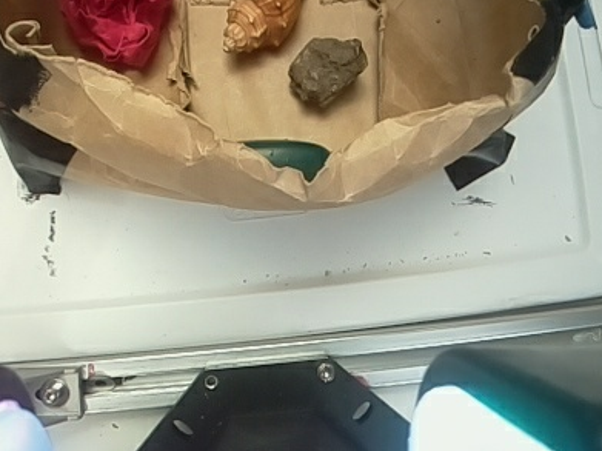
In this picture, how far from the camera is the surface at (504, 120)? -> about 18.0 cm
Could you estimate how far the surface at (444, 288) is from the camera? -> about 29.3 cm
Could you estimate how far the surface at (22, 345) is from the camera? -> about 26.0 cm
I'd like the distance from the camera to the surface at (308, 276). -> about 28.4 cm
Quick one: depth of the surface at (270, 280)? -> about 28.1 cm
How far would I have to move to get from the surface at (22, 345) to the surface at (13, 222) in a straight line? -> about 6.9 cm
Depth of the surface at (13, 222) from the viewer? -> about 26.3 cm
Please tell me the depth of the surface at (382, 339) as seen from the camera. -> about 28.7 cm
